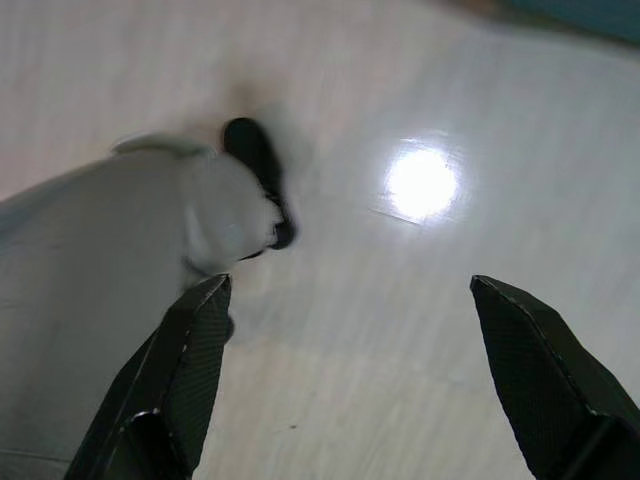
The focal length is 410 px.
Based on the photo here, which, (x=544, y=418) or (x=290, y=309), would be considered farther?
(x=290, y=309)

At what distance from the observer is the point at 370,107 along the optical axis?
0.57 metres

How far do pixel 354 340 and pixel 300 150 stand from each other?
1.032ft

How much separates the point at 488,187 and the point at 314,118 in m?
0.27

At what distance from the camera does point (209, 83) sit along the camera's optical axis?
1.869 ft

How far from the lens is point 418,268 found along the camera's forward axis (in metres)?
0.63

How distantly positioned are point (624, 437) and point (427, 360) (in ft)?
2.07

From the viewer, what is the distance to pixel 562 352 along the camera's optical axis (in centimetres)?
7.5

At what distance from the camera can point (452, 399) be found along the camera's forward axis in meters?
0.67

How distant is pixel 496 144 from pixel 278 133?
0.31 m

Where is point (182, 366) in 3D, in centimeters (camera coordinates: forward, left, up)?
(7.5, 2.6, -2.5)

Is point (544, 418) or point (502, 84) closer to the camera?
point (544, 418)

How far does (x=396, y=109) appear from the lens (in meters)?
0.57

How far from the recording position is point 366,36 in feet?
1.80

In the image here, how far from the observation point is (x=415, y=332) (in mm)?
649

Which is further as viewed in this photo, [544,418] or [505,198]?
[505,198]

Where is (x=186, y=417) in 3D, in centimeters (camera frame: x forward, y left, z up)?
(7.6, 2.5, -3.5)

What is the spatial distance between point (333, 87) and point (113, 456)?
563 millimetres

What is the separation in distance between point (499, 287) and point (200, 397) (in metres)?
0.07

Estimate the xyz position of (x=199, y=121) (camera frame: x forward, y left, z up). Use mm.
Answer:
(581, 174, 159)

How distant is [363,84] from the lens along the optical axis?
22.30 inches
